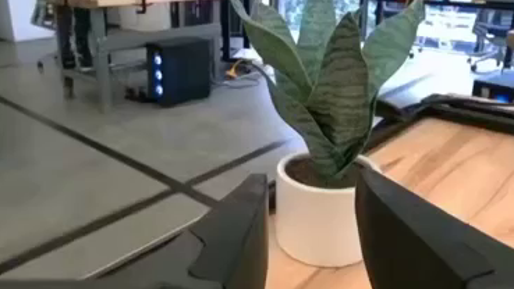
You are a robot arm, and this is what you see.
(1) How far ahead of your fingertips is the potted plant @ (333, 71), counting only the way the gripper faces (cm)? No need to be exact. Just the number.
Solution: 22
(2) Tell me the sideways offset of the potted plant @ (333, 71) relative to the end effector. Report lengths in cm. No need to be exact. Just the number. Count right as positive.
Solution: 4
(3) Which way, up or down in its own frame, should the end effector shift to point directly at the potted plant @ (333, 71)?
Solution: down
